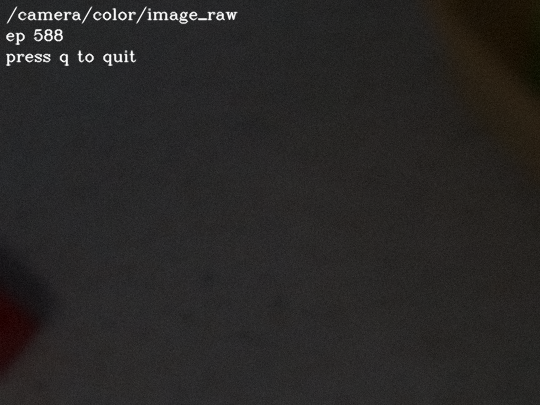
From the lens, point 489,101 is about 22.8 centimeters away.
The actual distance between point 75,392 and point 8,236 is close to 6.9 centimeters.
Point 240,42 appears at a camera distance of 30.8 centimeters.
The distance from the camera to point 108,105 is 30.8 centimeters.
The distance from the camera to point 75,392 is 27.1 centimeters.
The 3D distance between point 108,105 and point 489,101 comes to 14.9 centimeters.
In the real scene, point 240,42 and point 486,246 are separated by 12.0 centimeters, point to point.
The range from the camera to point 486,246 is 26.8 centimeters.
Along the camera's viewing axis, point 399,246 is 27.2 centimeters out.
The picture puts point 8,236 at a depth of 29.5 centimeters.
